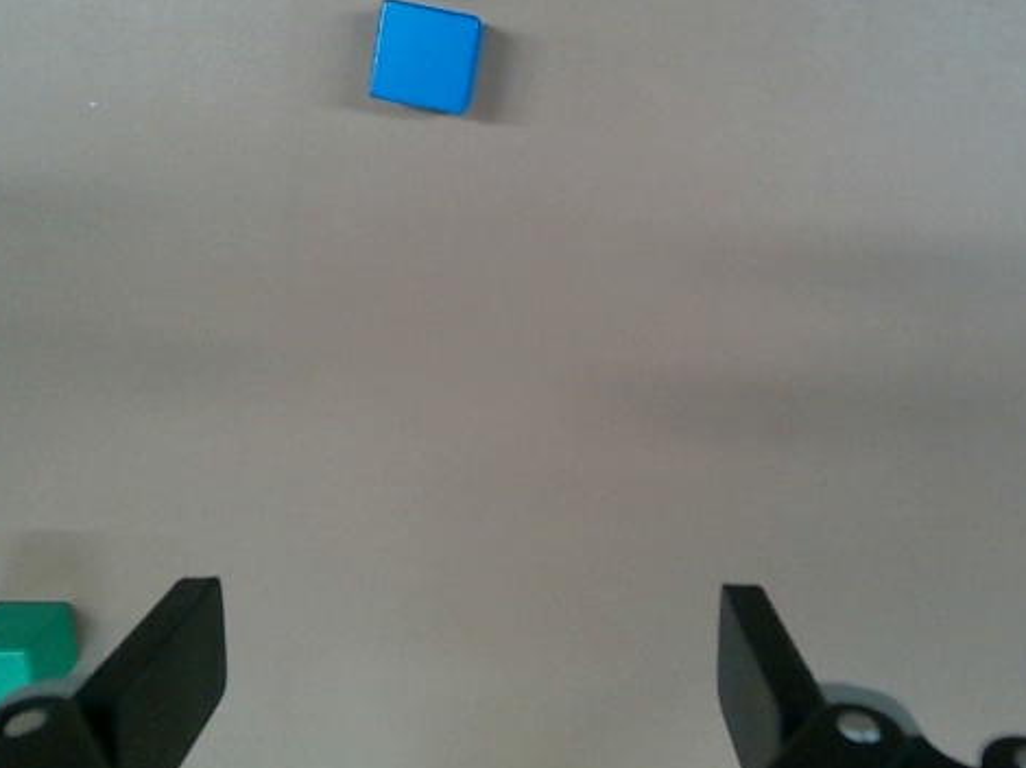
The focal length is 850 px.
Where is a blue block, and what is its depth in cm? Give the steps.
Pixel: (426, 44)
Edges: (376, 48), (475, 65)
Size in the image = sqrt((475 - 376)^2 + (65 - 48)^2) = 100 px
Real size ≈ 5.0 cm
Depth = focal length * real size / size in the image = 850 * 5.0 / 100 = 42.5 cm
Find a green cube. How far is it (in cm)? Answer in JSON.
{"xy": [18, 644], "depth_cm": 51.6}
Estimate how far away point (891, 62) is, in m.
0.47
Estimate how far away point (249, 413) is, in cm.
52.3
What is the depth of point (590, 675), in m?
0.58
